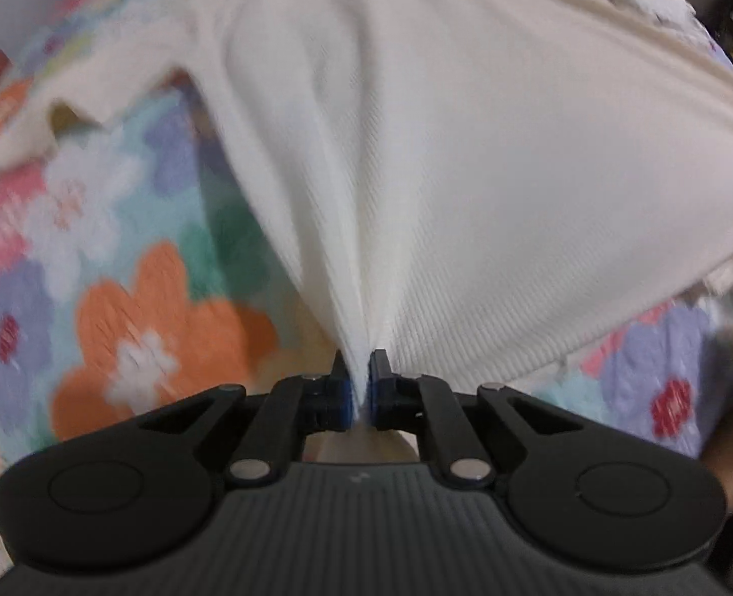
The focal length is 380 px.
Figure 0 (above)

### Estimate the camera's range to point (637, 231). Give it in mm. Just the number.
217

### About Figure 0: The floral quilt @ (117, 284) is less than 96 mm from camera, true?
No.

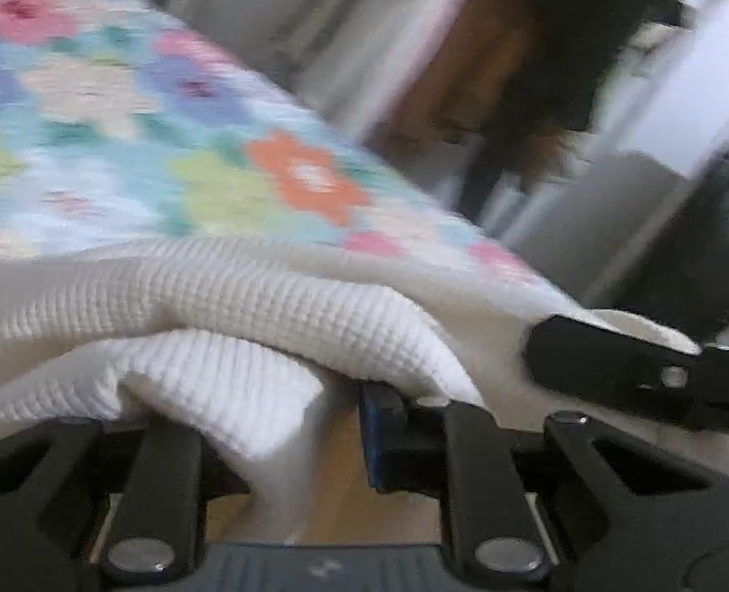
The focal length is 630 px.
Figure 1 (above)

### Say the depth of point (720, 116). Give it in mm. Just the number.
1367

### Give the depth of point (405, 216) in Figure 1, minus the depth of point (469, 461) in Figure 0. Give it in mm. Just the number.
809

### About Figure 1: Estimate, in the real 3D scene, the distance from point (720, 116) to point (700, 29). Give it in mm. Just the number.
224

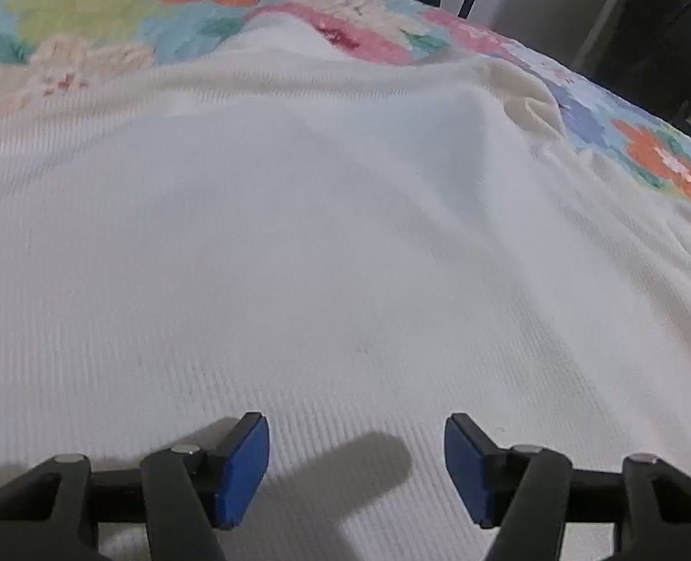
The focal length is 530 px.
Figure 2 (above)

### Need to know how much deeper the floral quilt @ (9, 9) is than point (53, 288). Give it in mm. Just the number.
158

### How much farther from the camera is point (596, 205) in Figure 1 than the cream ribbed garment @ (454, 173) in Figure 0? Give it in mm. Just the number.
1294

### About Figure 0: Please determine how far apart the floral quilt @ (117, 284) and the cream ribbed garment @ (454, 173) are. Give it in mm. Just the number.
237

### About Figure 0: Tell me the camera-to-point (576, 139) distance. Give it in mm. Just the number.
240

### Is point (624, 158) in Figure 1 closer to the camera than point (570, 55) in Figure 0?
No.

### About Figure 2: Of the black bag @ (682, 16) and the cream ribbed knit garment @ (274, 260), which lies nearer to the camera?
cream ribbed knit garment

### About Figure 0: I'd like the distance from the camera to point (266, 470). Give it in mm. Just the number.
64

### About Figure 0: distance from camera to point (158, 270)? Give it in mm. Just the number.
217

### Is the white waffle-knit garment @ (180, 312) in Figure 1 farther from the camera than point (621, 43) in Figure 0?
No.

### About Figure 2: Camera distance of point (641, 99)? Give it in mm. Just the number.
951

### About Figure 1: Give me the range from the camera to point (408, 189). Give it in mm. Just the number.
956

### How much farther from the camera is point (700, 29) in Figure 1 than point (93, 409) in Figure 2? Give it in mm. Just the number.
1128

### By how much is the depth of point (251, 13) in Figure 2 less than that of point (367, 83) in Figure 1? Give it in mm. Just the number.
666

